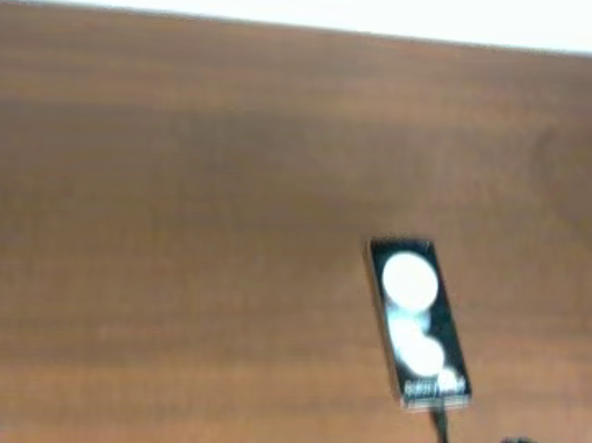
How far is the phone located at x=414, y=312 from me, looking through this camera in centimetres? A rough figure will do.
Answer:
51
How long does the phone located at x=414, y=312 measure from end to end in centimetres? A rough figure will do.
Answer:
17
